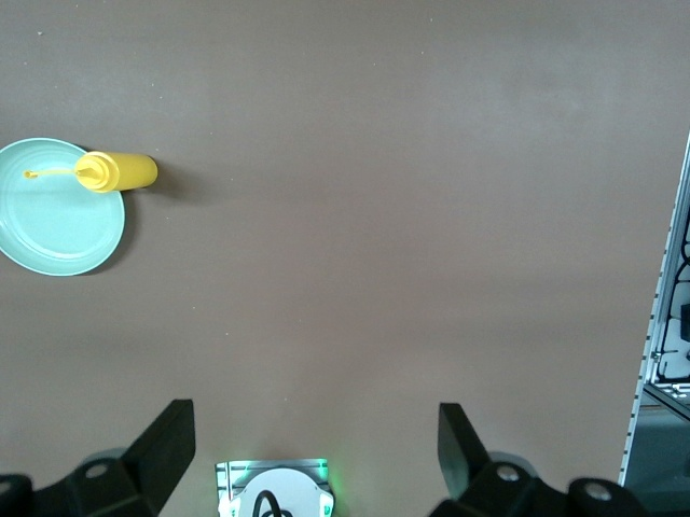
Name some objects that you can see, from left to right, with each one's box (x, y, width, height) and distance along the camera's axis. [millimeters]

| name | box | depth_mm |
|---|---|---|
| turquoise plate | [0, 138, 125, 138] | 616 |
| yellow squeeze bottle | [74, 151, 83, 42] | 468 |

